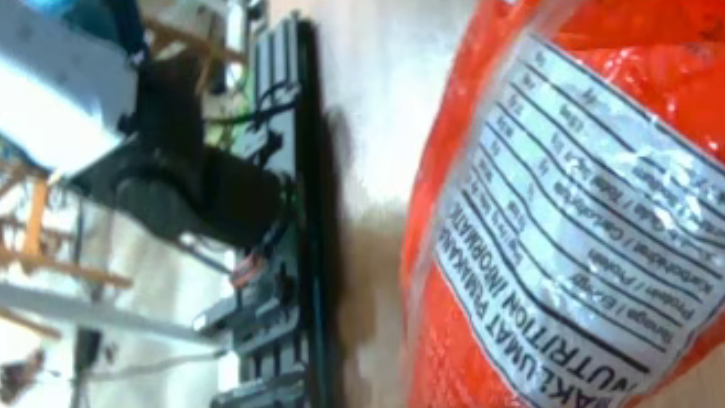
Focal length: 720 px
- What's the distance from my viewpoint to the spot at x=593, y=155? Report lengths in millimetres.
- Approximately 67mm.
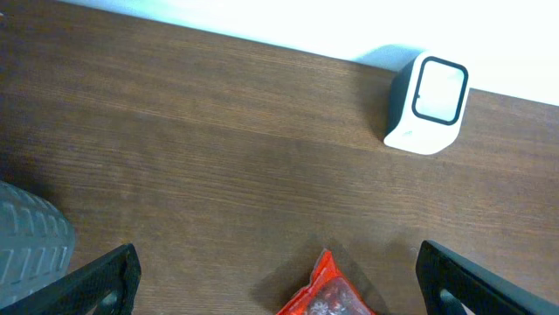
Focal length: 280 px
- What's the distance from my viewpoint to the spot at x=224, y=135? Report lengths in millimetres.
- Approximately 392mm.
